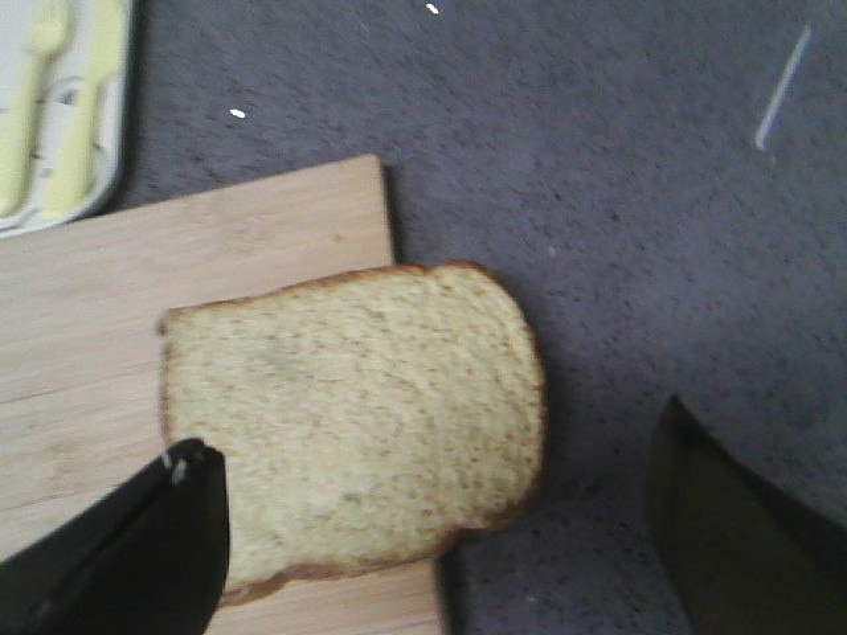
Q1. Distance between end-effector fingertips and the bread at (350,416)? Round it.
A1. roughly 14 cm

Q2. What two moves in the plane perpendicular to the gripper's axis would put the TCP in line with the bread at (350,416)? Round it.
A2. left: 3 cm / down: 6 cm

